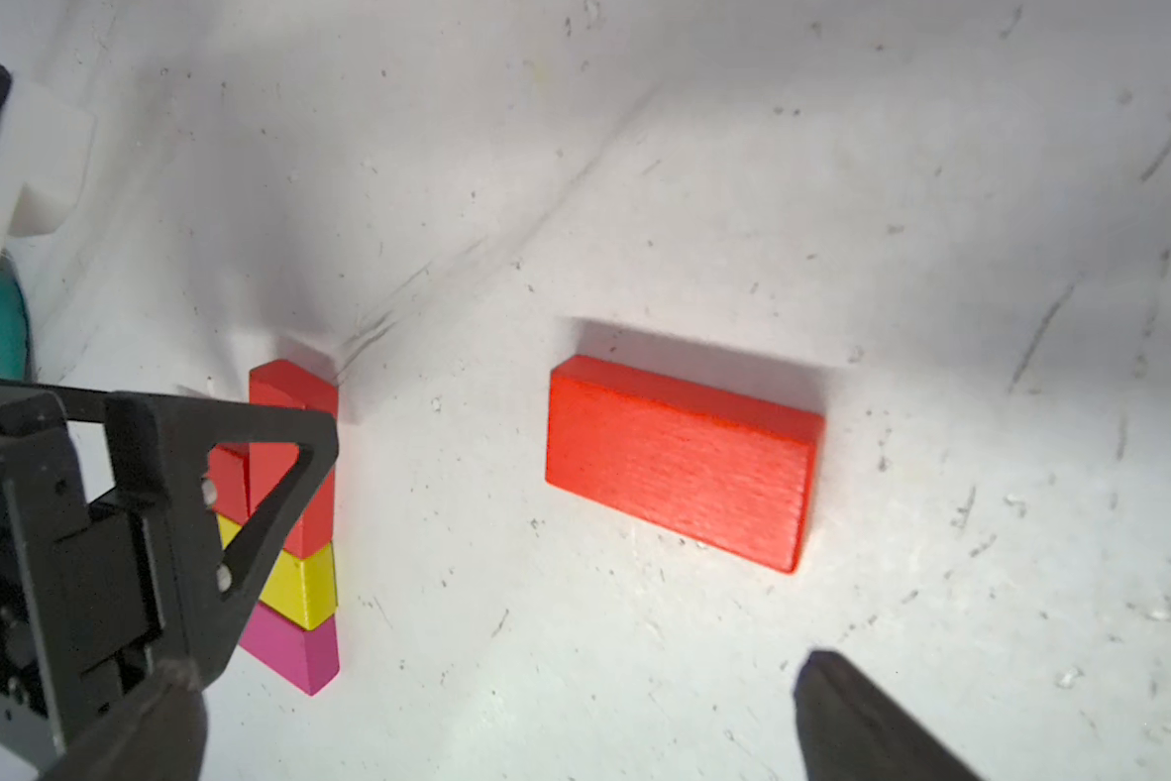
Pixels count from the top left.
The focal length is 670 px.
Width across the red block at (687, 456), please. Report lengths in inches. Leave out the unit.
Answer: 1.2
Could you tell me how long the red block at (687, 456) is in the real world? Report lengths in inches. Leave out the unit.
Answer: 2.3
Which of the longer yellow block at (297, 592) and the red block at (687, 456) is at the greater distance from the camera?
Answer: longer yellow block
distance from camera to the magenta block at (303, 654)? Report lengths in inches. Leave out the unit.
Answer: 9.9
Not the pixel distance, the real one: how far is the magenta block at (303, 654) from the longer yellow block at (297, 592)? Report lengths in inches. Leave out the unit.
Answer: 1.0
